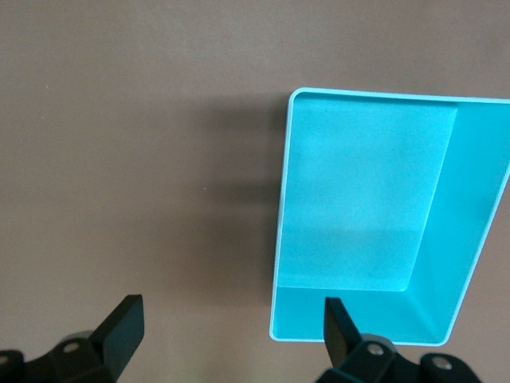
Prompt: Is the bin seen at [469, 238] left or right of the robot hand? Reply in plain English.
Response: For alignment with the bin seen at [469, 238], the direction of travel is right.

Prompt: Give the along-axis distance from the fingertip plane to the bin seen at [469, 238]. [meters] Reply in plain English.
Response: The approach depth from the fingertips to the bin seen at [469, 238] is about 0.202m.

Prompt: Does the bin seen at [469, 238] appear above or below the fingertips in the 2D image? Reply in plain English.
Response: In the 2D image, the bin seen at [469, 238] is above the fingertips.

